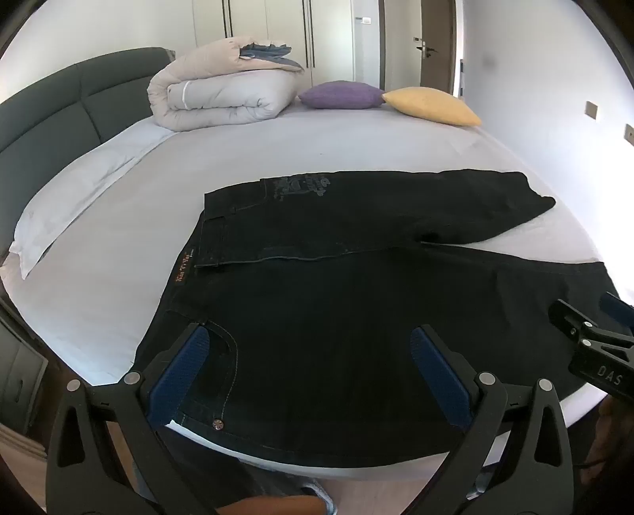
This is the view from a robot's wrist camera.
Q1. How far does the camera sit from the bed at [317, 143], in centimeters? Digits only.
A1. 71

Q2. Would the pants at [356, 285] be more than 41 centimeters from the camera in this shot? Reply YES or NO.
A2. NO

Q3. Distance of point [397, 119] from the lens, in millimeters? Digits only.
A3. 908

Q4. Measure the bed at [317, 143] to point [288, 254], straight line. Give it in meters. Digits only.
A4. 0.50

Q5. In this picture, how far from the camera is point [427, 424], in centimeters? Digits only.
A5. 17

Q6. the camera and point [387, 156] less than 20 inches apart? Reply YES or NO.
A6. NO

